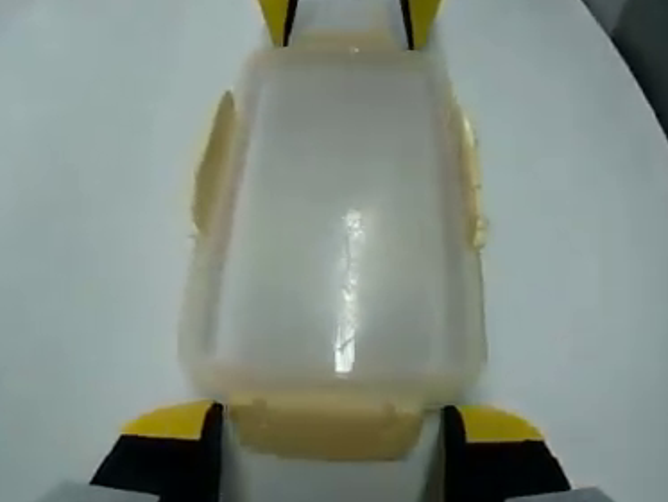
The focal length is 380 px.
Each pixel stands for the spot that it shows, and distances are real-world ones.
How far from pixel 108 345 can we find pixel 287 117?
13.4 cm

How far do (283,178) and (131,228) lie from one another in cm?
7.5

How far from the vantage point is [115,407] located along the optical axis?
0.415 feet

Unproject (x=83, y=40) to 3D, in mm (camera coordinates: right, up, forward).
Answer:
(-210, 171, 228)

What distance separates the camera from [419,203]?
15.7cm

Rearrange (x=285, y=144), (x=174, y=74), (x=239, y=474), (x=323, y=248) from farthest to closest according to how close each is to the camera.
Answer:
(x=174, y=74), (x=285, y=144), (x=323, y=248), (x=239, y=474)

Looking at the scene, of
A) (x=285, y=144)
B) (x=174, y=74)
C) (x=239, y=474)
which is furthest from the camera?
(x=174, y=74)

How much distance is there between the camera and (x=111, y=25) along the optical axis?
0.756 feet

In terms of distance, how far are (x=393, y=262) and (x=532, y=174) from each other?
0.09 m

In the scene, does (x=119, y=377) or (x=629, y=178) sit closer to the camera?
(x=119, y=377)

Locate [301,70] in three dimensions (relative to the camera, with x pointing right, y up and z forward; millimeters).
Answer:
(-18, 98, 190)

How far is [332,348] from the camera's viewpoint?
135 millimetres

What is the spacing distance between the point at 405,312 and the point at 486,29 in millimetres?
199

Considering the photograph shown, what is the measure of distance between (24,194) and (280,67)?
0.17 m

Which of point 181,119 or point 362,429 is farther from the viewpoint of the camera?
point 181,119

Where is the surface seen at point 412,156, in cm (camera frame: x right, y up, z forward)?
(3.6, 4.2, 16.6)

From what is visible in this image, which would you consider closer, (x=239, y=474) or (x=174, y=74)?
(x=239, y=474)

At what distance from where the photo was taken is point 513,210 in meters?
0.15

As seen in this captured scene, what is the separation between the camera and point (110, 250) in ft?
0.50

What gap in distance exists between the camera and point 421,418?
118mm

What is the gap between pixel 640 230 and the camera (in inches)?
5.89

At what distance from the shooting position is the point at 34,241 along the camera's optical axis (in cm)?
15.6

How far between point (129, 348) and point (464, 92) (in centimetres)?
20.4
